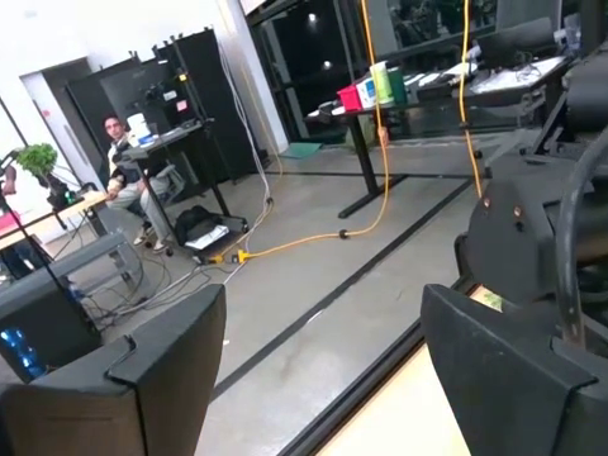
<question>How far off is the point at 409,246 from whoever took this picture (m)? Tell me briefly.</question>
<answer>Depth: 2.72m.</answer>
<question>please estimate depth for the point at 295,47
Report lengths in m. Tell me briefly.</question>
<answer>Estimated at 5.06m.</answer>
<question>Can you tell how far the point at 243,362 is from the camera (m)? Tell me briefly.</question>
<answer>The camera is 2.13m from the point at 243,362.</answer>
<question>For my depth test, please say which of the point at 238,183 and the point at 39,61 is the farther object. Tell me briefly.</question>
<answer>The point at 238,183, I'd say.</answer>
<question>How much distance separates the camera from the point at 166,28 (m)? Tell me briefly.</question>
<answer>I'd estimate 4.83m.</answer>
